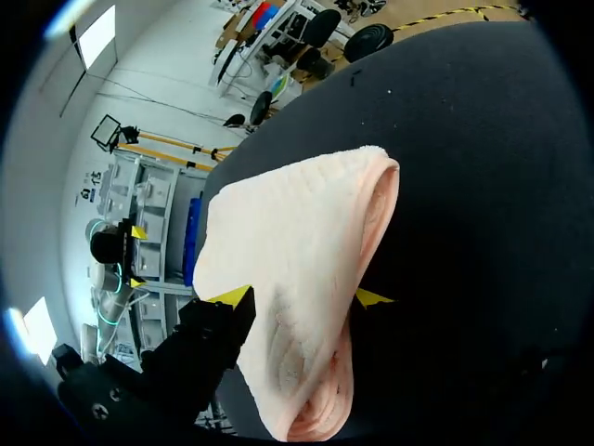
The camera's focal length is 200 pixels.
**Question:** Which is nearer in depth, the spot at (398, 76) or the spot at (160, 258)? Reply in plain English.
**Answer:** It's the spot at (398, 76).

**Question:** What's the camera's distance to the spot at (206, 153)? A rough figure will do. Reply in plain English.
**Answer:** Looks like 2.02 metres.

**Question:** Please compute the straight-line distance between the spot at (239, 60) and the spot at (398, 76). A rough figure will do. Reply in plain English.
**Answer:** Roughly 1.96 metres.

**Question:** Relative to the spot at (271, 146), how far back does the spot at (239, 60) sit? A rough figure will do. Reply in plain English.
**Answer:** That's about 1.05 metres.

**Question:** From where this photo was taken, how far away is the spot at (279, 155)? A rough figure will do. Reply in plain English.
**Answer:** Depth: 0.23 metres.

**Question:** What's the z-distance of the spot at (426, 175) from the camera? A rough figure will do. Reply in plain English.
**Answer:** 0.09 metres or so.

